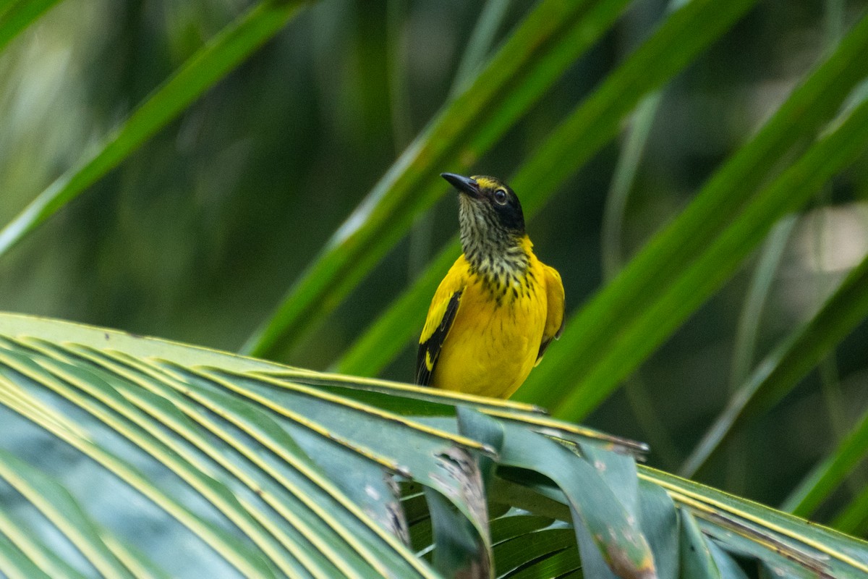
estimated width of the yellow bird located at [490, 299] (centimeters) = 7
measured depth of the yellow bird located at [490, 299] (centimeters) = 76
